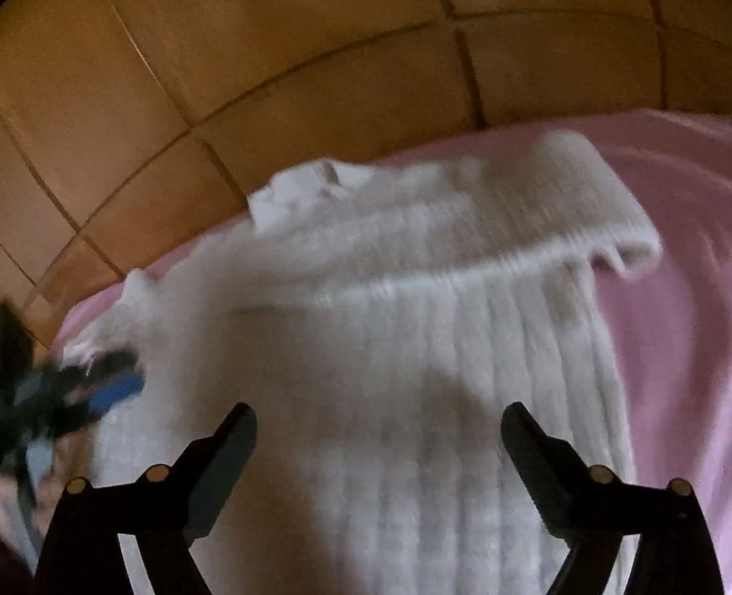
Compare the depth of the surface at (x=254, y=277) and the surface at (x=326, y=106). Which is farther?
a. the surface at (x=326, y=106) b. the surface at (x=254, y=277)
a
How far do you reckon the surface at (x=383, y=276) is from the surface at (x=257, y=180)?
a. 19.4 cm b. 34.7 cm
b
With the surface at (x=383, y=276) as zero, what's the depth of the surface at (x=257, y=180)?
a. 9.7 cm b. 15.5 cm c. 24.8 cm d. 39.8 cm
c
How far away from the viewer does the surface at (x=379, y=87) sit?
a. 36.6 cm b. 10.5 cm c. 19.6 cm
a
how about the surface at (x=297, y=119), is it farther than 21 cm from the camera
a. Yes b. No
a
